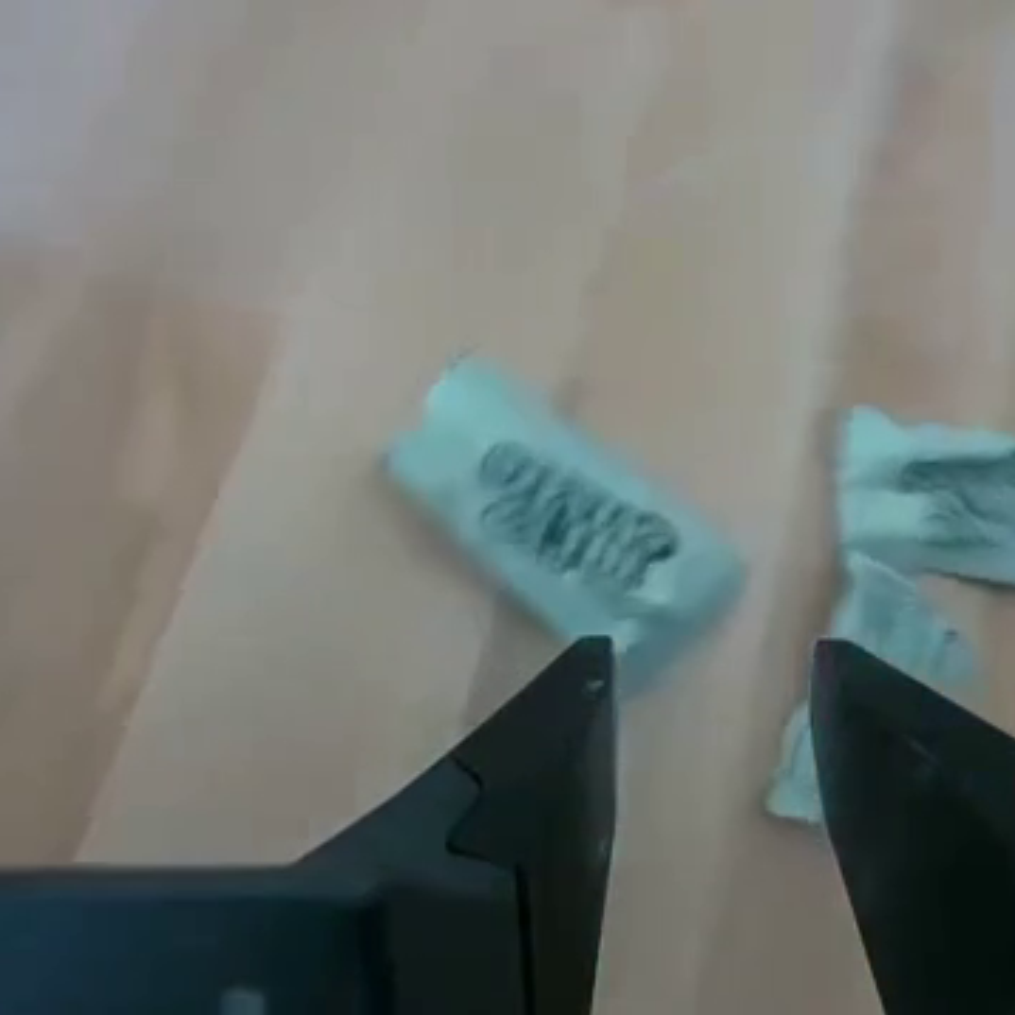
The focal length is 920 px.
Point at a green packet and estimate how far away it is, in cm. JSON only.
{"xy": [591, 542], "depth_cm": 14.5}
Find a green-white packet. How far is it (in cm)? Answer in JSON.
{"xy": [888, 619], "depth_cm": 16.0}
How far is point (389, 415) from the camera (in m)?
0.142
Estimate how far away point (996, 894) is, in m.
0.063
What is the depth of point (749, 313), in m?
0.170
